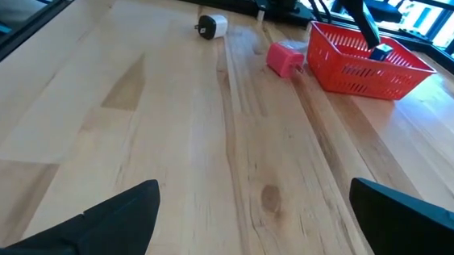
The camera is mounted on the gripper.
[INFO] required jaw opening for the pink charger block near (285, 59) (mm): 48
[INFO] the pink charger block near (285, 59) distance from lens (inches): 13.5
